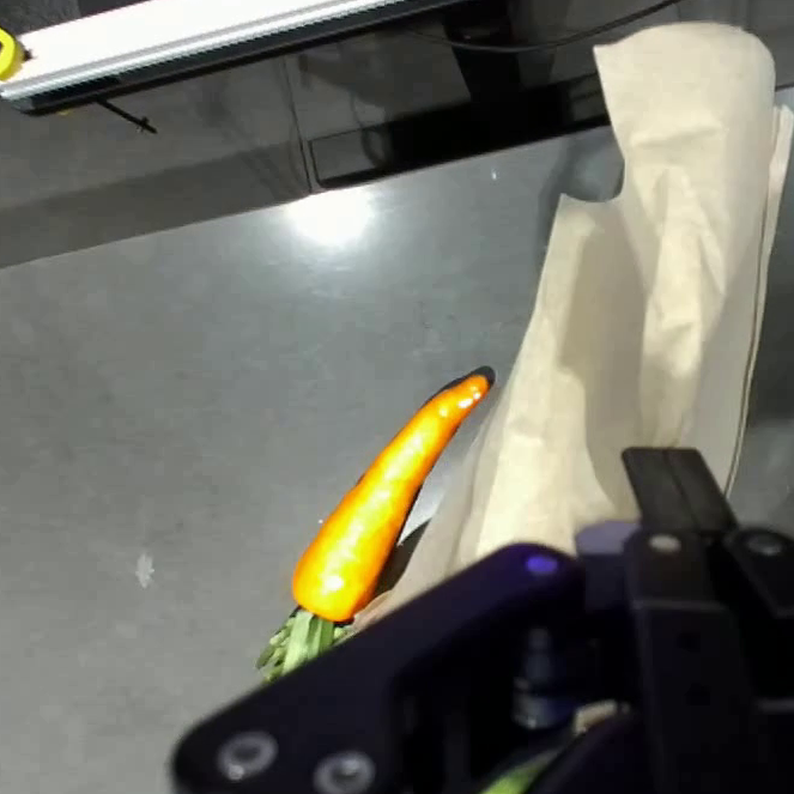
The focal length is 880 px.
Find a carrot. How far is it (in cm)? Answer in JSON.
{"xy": [341, 563], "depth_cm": 41.3}
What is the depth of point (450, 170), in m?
0.434
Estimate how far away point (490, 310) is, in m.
0.438
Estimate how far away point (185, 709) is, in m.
0.469
